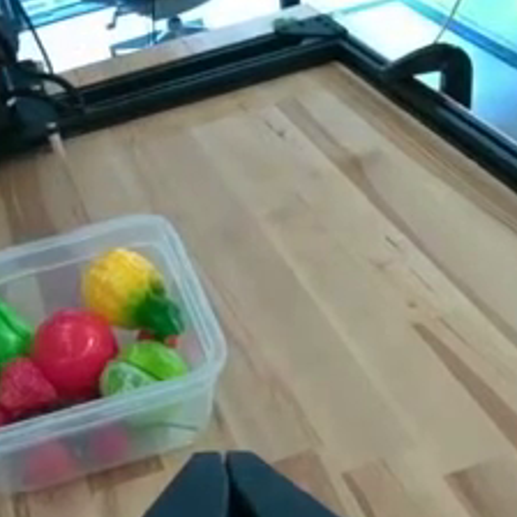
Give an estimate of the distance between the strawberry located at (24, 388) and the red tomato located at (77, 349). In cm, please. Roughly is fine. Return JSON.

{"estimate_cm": 4}

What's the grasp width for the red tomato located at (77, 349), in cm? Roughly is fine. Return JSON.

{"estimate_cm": 5}

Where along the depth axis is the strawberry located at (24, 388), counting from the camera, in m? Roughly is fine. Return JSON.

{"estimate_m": 0.44}

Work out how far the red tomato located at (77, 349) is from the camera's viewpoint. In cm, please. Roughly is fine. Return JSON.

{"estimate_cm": 44}

